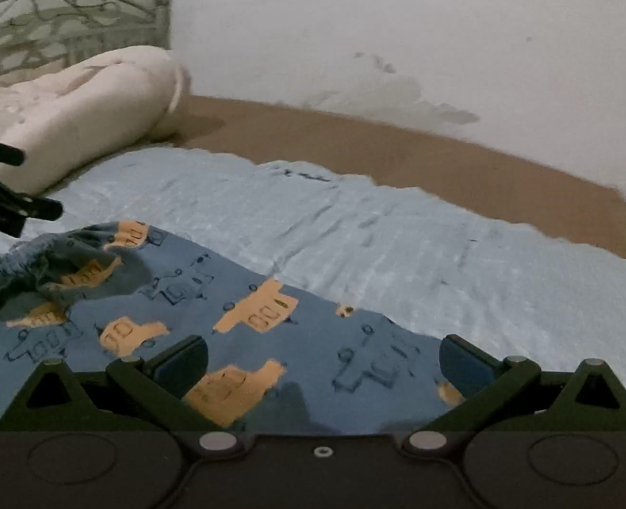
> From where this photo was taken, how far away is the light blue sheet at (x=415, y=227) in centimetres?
41.6
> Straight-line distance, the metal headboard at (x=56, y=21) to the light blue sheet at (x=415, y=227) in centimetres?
160.6
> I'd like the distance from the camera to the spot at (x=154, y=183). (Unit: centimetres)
54.0
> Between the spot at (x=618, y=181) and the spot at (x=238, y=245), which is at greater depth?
spot at (x=618, y=181)
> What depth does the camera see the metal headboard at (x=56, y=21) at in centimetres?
95.0
